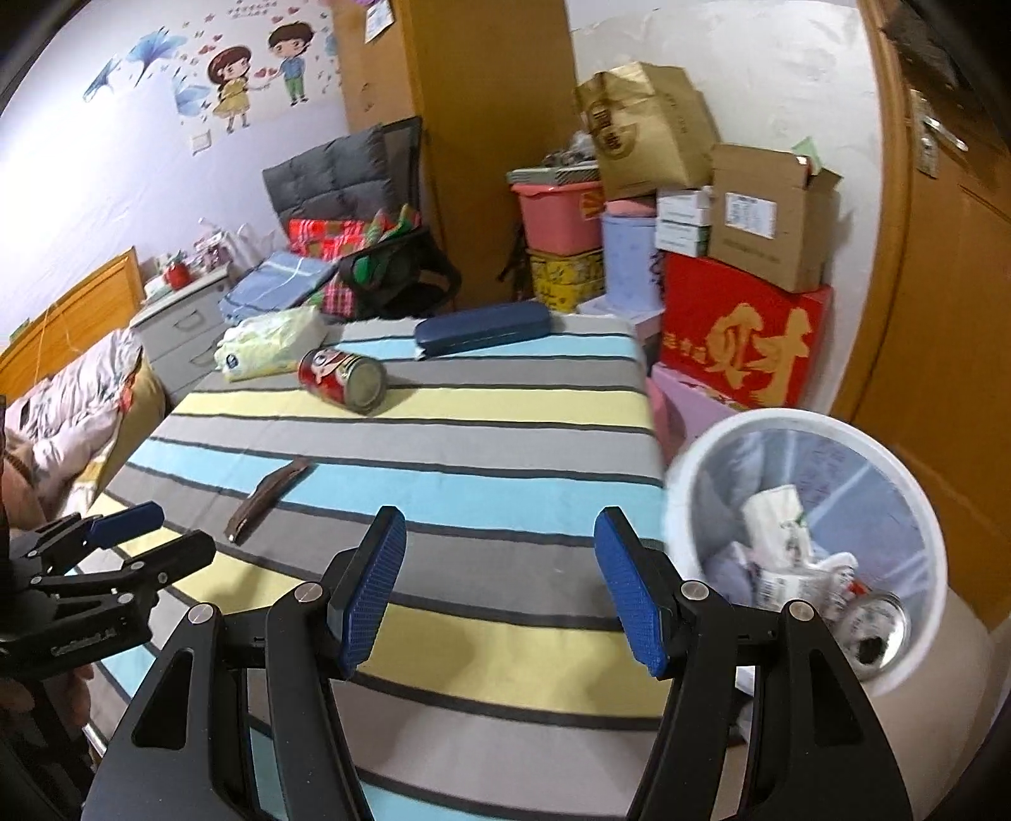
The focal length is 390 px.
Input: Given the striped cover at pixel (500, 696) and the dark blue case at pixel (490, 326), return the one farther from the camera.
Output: The dark blue case is further.
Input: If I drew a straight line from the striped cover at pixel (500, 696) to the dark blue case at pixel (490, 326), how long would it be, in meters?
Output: I get 0.33 meters.
